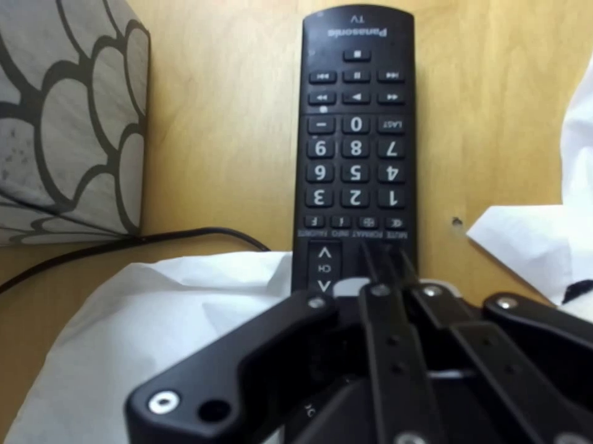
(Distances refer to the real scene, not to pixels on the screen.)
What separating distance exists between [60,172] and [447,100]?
0.169 m

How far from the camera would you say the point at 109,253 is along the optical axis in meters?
0.216

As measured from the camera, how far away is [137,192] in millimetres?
212

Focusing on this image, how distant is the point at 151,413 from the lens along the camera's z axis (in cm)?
8.1

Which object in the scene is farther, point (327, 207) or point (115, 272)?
point (115, 272)

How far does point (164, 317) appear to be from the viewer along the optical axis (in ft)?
0.620

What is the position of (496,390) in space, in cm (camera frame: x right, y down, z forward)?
(3.7, 3.1, 8.3)

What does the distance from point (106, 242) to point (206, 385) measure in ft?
0.486

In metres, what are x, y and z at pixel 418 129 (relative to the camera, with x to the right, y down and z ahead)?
(0.057, -0.044, 0.214)

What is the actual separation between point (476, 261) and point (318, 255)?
0.071 meters

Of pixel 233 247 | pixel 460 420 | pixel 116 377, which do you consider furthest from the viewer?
pixel 233 247

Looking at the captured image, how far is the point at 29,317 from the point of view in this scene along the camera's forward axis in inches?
8.37

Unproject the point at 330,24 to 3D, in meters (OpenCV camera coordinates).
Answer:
(0.015, -0.089, 0.204)

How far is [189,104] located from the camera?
230mm

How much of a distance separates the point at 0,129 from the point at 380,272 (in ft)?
0.390

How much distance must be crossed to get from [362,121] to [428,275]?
2.88 inches

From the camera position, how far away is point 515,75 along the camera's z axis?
0.215 meters

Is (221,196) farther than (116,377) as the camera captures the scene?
Yes

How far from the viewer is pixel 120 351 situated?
0.185 metres

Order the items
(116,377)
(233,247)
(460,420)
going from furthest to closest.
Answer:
(233,247) > (116,377) > (460,420)

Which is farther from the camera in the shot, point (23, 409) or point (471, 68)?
point (471, 68)

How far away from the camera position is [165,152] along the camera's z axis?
0.739ft

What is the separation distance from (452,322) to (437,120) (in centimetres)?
13.1
